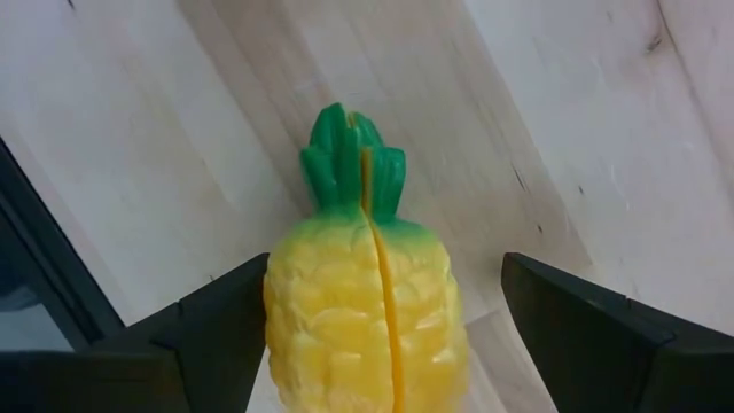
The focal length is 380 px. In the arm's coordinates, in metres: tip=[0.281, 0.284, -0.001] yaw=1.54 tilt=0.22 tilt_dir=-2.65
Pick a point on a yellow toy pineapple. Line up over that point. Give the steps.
Yellow toy pineapple: at (365, 339)
Spot straight below the gripper: (401, 268)
Gap right in the image: about -0.007 m
Gap up in the image: about -0.003 m
Image right, in the arm's axes = (cos(yaw), sin(yaw)) = (cos(1.54), sin(1.54)) = (0.031, 1.000)
Image up, in the arm's axes = (-sin(yaw), cos(yaw)) = (-1.000, 0.031)
Move = gap right * image right + gap up * image up = -0.007 * (0.031, 1.000) + (-0.003) * (-1.000, 0.031) = (0.003, -0.007) m
New position = tip + move = (0.281, 0.284) + (0.003, -0.007) = (0.284, 0.277) m
Length of the move = sqrt(0.003^2 + (-0.007)^2) = 0.008 m
Already lined up (within 0.02 m)? 0.008 < 0.02, so yes
